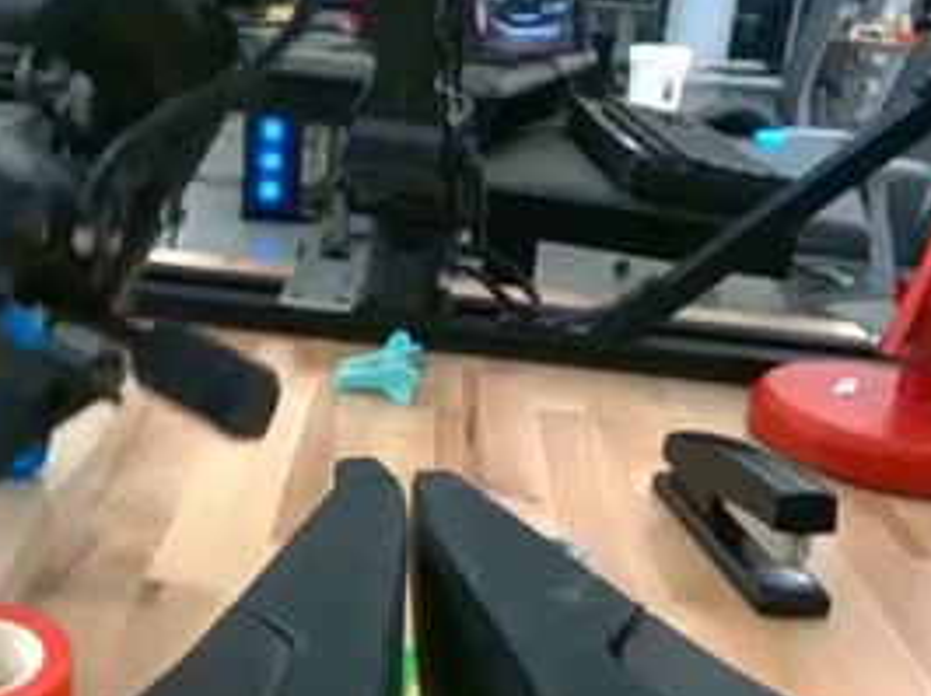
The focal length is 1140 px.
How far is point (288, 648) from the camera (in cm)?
6.9
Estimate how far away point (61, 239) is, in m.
0.397
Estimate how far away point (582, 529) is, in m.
0.502
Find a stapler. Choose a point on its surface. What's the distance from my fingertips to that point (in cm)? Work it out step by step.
Where the fingertips would meet: pixel (408, 516), depth: about 11.0 cm
Stapler: pixel (757, 505), depth: about 46.6 cm
Ahead = object depth - fingertip depth = 46.6 - 11.0 = 35.6 cm
Right of the fingertips: about 17.7 cm
Down from the fingertips: about 5.8 cm
Total distance = sqrt(ahead^2 + right^2 + down^2) = sqrt(35.6^2 + 17.7^2 + 5.8^2) = 40.2 cm
